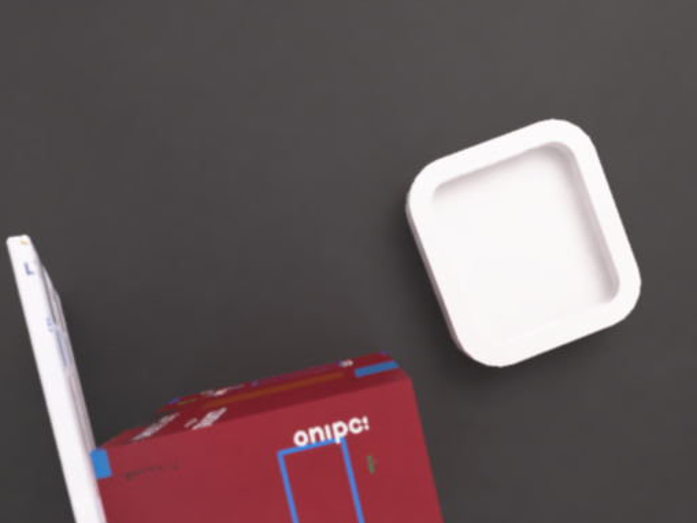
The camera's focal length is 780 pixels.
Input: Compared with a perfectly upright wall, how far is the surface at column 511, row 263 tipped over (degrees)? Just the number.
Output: 90
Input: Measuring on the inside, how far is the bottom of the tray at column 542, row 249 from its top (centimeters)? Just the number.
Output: 1.0
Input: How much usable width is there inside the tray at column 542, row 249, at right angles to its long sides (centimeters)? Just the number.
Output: 6.2
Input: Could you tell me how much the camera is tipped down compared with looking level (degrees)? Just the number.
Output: 87
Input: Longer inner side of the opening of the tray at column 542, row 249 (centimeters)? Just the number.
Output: 7.0
